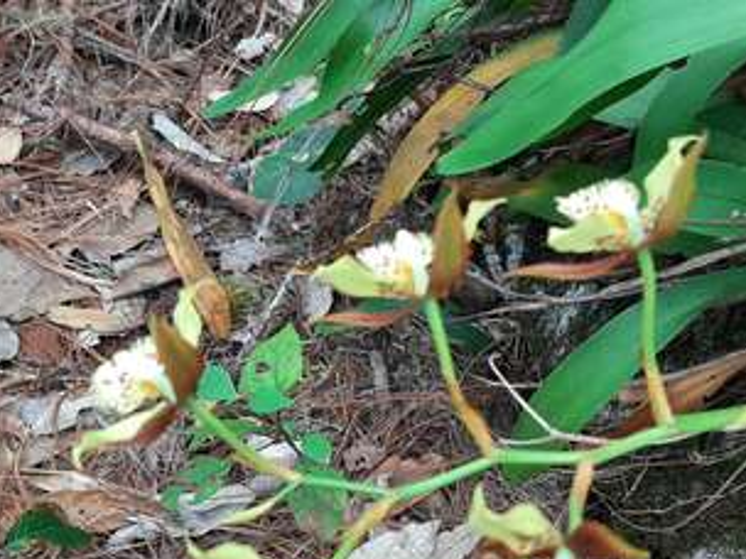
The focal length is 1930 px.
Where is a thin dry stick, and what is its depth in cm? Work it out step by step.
Pixel: (168, 165)
Endpoints: (62, 111), (266, 212)
Apparent span = √((266 − 62)² + (212 − 111)²) = 228 px
Physical span ≈ 10.3 cm
Distance from the camera = focal length × physical span / apparent span = 1930 × 10.3 / 228 = 87.2 cm
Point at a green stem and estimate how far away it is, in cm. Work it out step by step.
Pixel: (268, 464)
Endpoints: (185, 405), (381, 496)
Apparent span = √((381 − 185)² + (496 − 405)²) = 216 px
Physical span ≈ 5.5 cm
Distance from the camera = focal length × physical span / apparent span = 1930 × 5.5 / 216 = 49.1 cm
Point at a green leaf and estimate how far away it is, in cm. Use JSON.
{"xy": [676, 317], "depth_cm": 64.6}
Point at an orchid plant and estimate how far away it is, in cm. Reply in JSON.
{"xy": [509, 535], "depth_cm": 46.7}
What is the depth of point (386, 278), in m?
0.500
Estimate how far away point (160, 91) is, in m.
0.931
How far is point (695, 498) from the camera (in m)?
0.686
